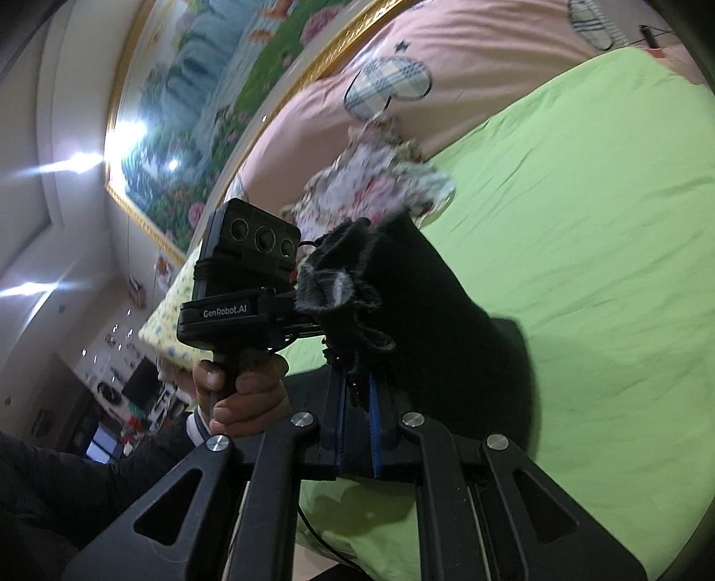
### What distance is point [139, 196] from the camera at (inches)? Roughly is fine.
47 in

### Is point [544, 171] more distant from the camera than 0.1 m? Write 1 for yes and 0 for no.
1

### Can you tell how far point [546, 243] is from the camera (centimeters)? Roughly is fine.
22 cm

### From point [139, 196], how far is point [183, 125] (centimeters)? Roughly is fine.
68 cm

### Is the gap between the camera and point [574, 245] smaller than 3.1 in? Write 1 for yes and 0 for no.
0

